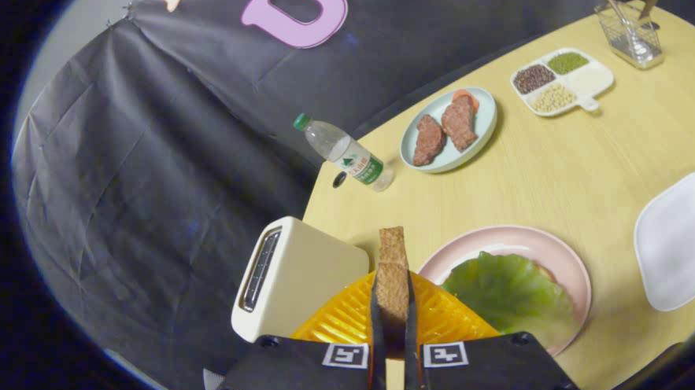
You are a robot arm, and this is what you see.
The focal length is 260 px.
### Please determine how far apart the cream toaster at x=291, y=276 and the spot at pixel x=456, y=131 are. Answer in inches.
14.7 in.

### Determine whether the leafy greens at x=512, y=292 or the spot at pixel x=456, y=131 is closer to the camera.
The leafy greens at x=512, y=292.

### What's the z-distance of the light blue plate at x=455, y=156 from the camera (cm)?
40.1 cm.

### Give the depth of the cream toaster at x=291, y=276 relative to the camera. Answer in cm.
30.8 cm.

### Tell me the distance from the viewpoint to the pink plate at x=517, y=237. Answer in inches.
9.3 in.

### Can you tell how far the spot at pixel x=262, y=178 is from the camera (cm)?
89.0 cm.

